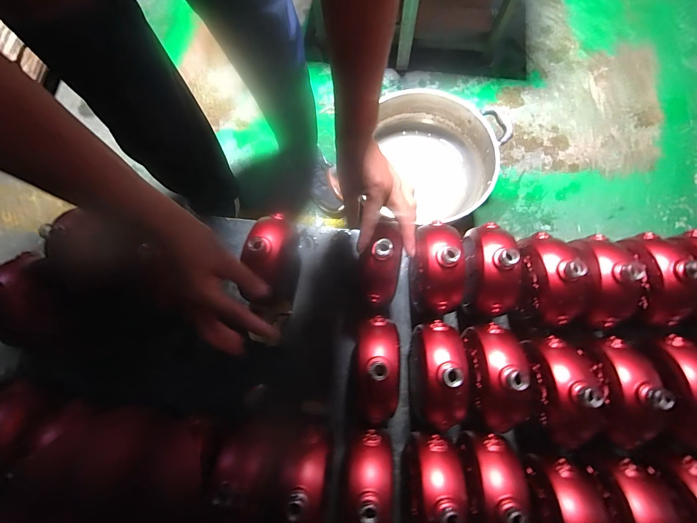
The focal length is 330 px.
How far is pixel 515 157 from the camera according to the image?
3.134ft

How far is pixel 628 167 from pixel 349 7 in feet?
3.211

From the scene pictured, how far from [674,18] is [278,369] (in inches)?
59.99

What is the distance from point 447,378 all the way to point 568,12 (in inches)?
51.07

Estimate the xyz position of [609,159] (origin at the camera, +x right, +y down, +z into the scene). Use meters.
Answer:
(0.730, -0.285, 0.926)

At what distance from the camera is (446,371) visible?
1.337 feet

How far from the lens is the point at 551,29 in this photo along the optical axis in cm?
105.0

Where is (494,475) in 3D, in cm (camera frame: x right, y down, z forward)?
(18.2, 26.7, 41.3)

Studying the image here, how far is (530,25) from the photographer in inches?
41.82

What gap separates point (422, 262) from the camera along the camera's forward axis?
479 mm

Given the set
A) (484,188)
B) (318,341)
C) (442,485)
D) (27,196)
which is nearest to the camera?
(442,485)

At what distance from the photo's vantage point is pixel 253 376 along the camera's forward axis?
1.816 ft

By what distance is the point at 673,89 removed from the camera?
3.204 feet

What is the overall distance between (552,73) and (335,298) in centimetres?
100.9

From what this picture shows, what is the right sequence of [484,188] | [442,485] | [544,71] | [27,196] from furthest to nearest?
[544,71] > [27,196] > [484,188] > [442,485]

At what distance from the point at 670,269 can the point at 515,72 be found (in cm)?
83.1

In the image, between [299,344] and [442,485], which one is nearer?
[442,485]

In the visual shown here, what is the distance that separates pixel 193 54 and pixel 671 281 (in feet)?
4.187

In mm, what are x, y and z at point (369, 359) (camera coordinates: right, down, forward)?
(28, 129, 439)

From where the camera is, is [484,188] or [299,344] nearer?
[299,344]

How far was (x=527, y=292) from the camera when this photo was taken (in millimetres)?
489

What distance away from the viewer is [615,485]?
404 mm

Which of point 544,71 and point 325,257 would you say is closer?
point 325,257
